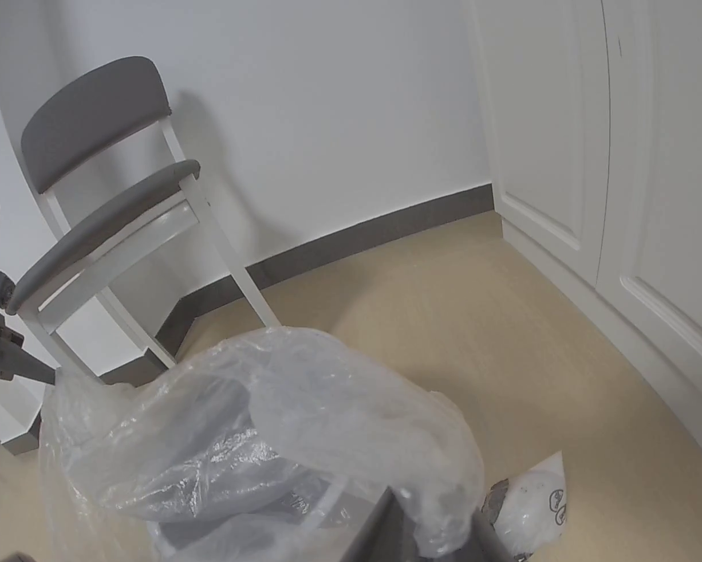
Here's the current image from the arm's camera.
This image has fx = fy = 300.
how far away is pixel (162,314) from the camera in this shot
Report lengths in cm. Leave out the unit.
91.7
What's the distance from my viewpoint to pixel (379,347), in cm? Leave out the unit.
58.3
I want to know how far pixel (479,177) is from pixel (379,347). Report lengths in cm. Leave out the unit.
64.7
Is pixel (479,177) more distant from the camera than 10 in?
Yes
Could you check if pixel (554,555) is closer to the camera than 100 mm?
No
